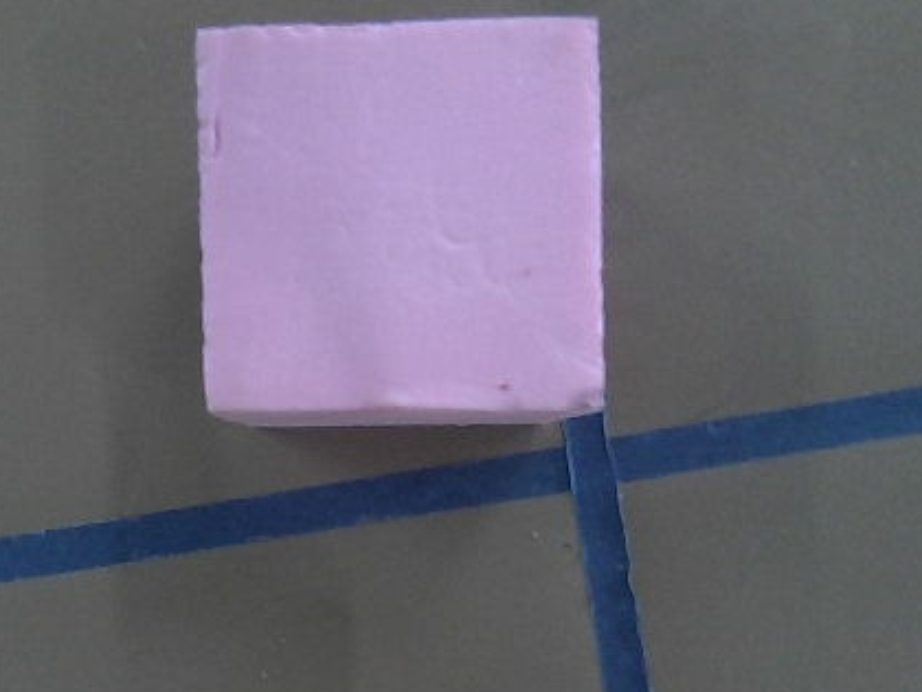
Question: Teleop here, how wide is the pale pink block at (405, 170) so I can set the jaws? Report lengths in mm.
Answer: About 61mm.

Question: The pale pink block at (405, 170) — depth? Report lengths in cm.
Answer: About 15.8cm.

